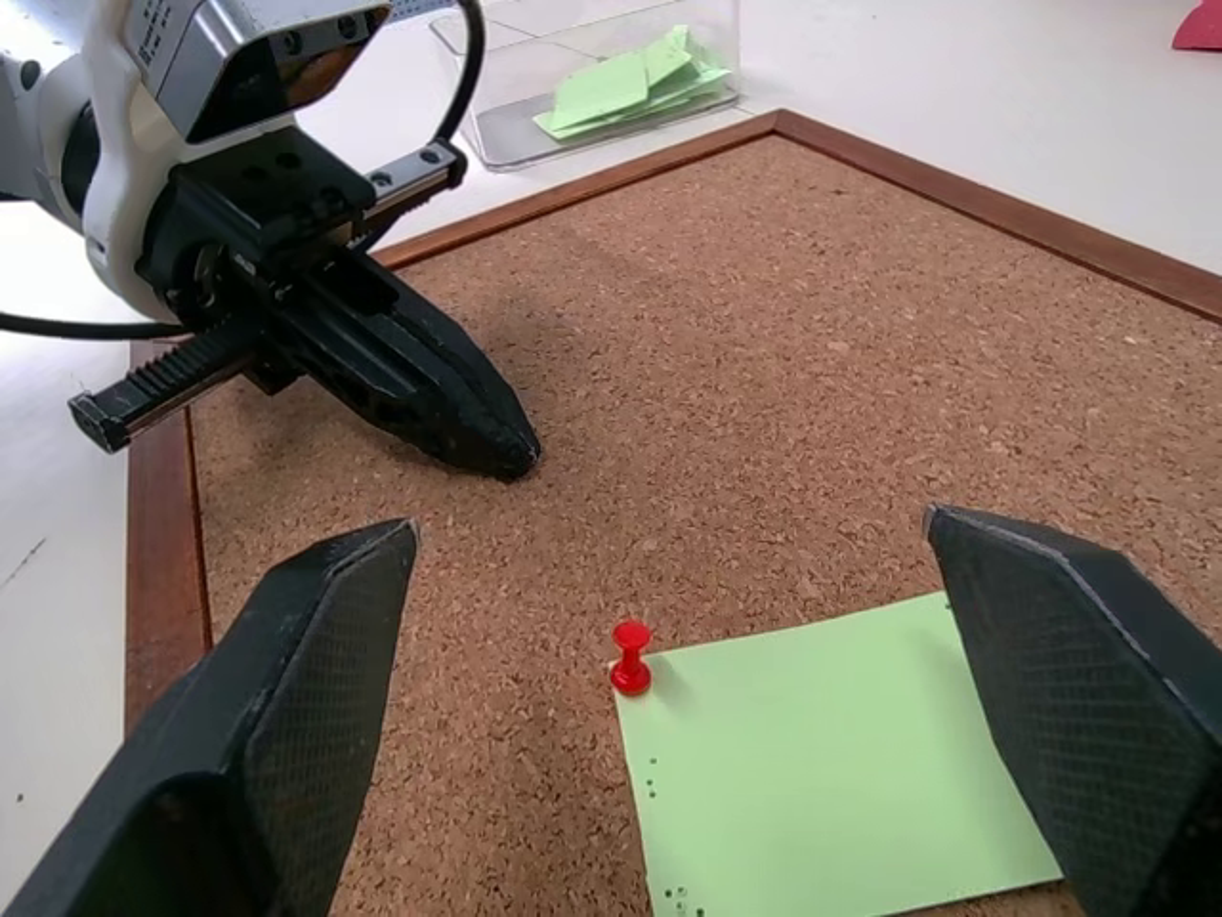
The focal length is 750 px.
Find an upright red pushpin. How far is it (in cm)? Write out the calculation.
Position in the image: (627, 656)
Edges: (630, 619), (630, 696)
Apparent size = 696 − 619 = 77 px
Actual size ≈ 1.5 cm
Depth = focal length × actual size ÷ apparent size = 750 × 1.5 ÷ 77 = 14.6 cm
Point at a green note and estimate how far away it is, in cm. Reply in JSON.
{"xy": [831, 755], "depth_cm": 12.8}
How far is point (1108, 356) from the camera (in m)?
0.191
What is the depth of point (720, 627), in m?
0.150
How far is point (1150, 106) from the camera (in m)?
0.319
